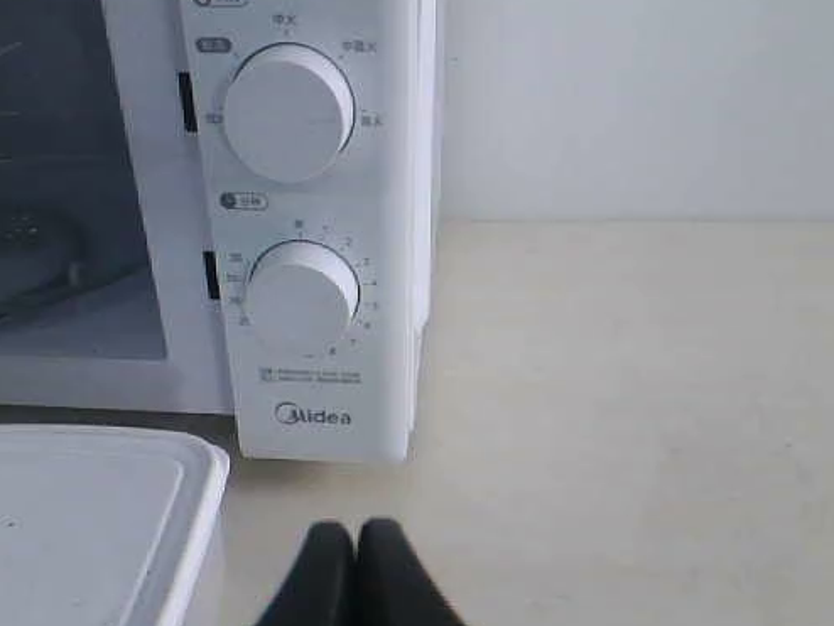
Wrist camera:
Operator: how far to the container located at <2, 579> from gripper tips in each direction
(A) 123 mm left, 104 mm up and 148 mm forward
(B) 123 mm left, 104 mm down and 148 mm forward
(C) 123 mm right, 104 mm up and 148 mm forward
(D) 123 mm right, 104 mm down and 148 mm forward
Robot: B
